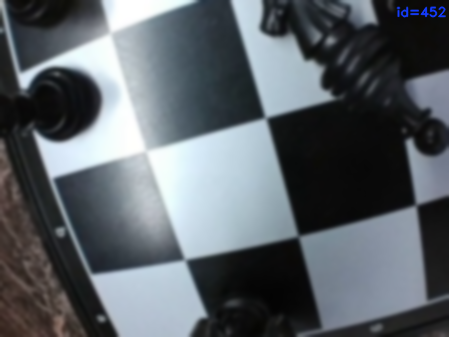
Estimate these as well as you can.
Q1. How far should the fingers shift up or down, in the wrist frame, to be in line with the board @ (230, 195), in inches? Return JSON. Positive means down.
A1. {"down_in": -1.3}

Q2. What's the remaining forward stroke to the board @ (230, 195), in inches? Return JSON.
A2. {"estimate_in": 0.7}

